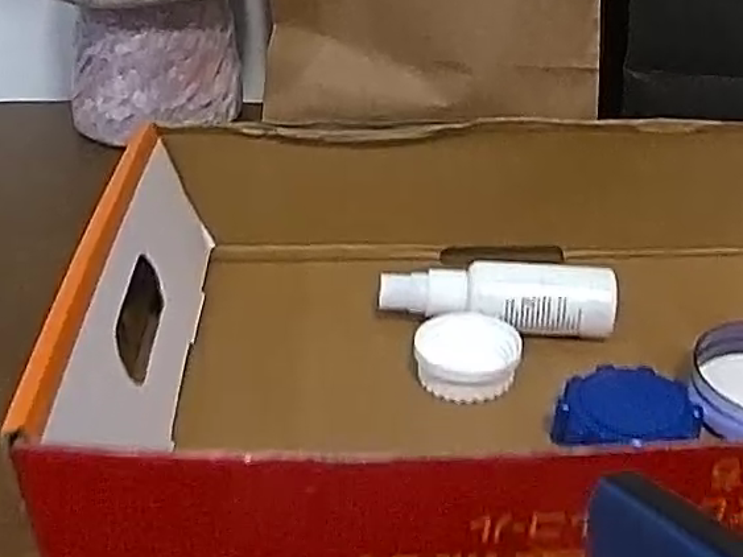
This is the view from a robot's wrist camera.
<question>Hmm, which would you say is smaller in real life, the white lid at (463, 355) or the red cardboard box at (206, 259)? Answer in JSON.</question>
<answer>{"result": "white lid"}</answer>
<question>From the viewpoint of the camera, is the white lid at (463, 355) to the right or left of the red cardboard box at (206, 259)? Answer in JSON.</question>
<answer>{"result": "right"}</answer>
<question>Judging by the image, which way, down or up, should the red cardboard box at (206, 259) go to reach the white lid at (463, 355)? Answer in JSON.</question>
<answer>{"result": "down"}</answer>
